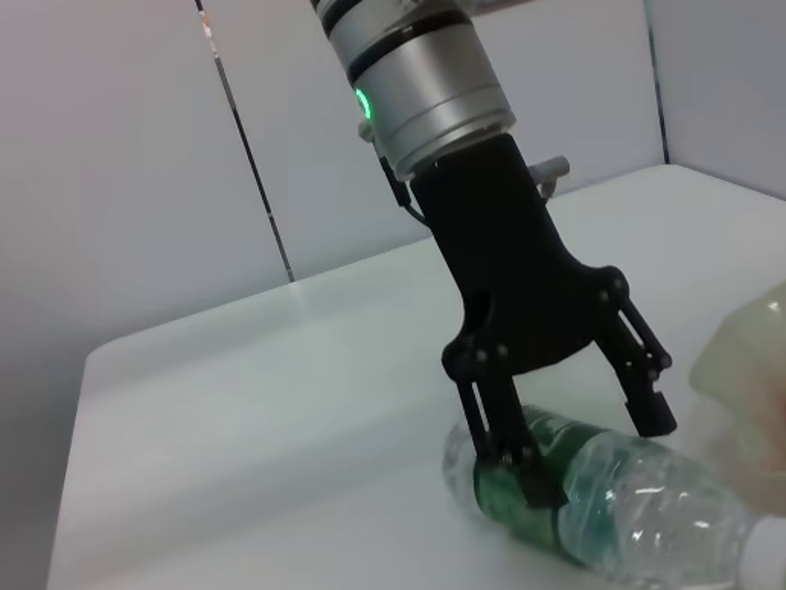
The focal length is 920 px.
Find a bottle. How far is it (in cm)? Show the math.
Location: (649, 520)
Opposite edges: (600, 573), (659, 444)
Span in pixels = √((659 - 600)² + (573 - 444)²) = 142 px
True span ≈ 5.8 cm
Depth = focal length × true span / span in pixels = 920 × 5.8 / 142 = 37.6 cm
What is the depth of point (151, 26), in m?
0.771
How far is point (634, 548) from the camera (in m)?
0.356
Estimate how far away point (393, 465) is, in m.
0.544
